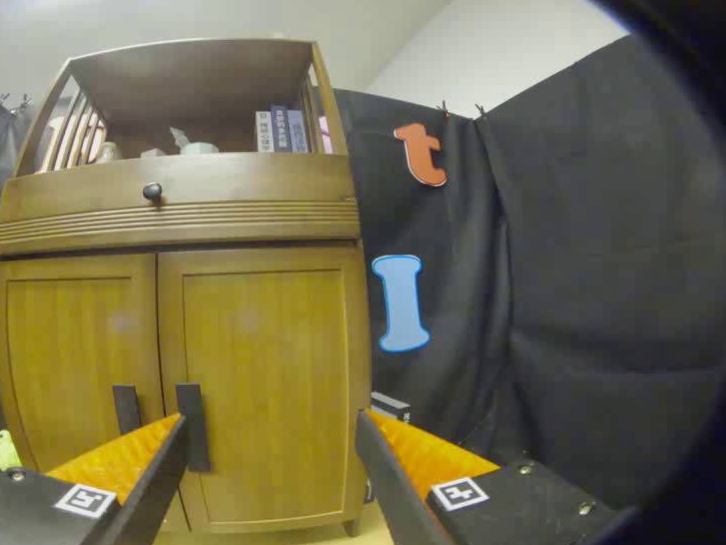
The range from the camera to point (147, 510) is 5.8 cm.
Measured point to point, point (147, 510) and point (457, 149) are 141.7 cm apart.
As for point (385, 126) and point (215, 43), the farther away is point (385, 126).
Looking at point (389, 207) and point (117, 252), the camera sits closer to point (117, 252).
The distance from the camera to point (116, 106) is 57.9 cm.
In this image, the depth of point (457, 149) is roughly 121.9 cm.
